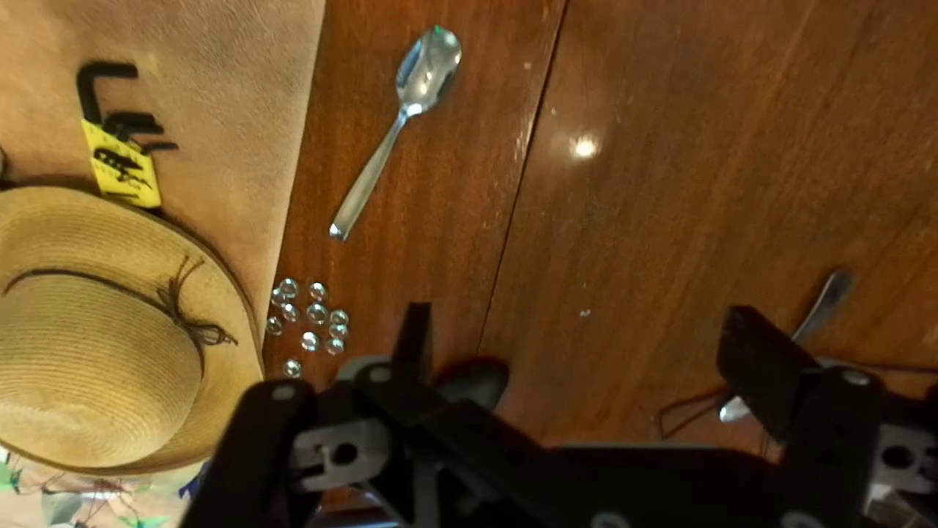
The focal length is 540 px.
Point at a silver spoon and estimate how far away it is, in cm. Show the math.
Pixel: (395, 125)
Endpoints: (329, 235), (449, 30)
Size in the image = sqrt((449 - 329)^2 + (235 - 30)^2) = 238 px
True size: about 20.0 cm
Distance = focal length * true size / size in the image = 540 * 20.0 / 238 = 45.4 cm
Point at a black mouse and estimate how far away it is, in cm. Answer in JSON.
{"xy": [476, 380], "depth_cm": 52.8}
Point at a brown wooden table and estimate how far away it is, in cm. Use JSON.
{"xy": [659, 184], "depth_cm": 43.4}
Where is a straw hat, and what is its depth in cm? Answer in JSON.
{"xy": [94, 352], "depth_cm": 42.8}
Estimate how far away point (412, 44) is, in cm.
39.7
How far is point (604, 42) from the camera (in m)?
0.385
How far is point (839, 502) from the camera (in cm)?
7.3
